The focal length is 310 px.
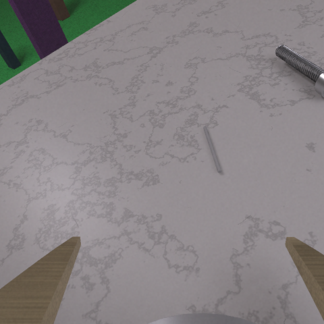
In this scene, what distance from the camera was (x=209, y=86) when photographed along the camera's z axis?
0.310 meters

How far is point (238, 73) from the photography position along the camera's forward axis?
1.026 ft

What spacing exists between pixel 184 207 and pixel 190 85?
0.499ft

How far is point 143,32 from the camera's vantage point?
0.441 m

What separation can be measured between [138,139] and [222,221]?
11.4 centimetres

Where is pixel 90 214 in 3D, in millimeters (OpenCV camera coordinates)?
(-53, 39, 231)

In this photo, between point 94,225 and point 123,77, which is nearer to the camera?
point 94,225

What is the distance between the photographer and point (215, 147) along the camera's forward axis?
0.249 m

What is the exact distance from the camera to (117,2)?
256.2cm

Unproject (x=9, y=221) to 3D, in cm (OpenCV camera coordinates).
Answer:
(-12.0, 4.7, 24.6)

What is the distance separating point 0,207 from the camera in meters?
0.259

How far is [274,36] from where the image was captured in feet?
1.136

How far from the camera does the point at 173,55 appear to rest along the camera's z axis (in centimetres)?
37.2

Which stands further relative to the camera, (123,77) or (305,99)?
(123,77)

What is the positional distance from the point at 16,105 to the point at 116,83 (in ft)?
0.418

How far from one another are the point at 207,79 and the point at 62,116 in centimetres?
15.9
